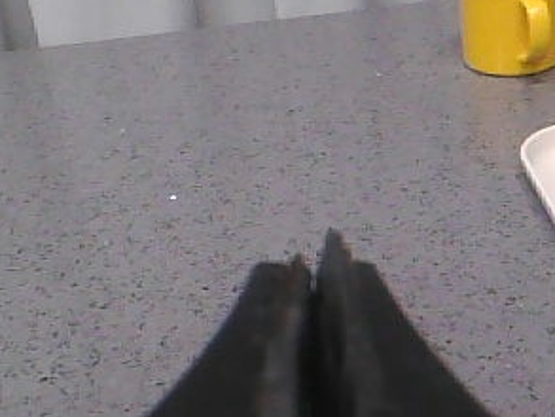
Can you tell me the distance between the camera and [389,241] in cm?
44.3

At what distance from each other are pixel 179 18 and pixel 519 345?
0.468 m

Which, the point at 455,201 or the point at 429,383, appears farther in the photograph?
the point at 455,201

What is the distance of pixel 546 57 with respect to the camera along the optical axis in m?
0.585

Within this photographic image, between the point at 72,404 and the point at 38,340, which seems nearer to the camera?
the point at 72,404

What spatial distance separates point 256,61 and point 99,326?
30.7 cm

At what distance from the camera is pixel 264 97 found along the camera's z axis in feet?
2.014

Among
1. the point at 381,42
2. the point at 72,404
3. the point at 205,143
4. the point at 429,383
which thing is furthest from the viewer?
the point at 381,42

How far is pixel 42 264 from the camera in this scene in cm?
46.6

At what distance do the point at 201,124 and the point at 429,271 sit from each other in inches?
8.72

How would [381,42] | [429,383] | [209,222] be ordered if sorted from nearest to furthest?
[429,383] → [209,222] → [381,42]

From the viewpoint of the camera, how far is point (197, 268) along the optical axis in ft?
1.458

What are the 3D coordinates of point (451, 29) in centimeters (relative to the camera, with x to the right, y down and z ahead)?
(13.0, -13.3, 68.0)

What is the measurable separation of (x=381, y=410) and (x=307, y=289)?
1.26 inches

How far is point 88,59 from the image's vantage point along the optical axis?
71.8 cm

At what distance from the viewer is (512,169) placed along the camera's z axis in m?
0.487

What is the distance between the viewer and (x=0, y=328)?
16.75 inches

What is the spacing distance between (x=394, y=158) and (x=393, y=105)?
0.238 ft

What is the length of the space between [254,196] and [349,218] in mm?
60

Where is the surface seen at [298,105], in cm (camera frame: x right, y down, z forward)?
(1.3, -6.6, 59.5)

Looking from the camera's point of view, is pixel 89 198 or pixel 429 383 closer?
pixel 429 383

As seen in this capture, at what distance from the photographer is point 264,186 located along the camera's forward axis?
1.659ft

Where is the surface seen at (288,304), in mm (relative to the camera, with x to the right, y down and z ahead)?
(1, 10, 104)
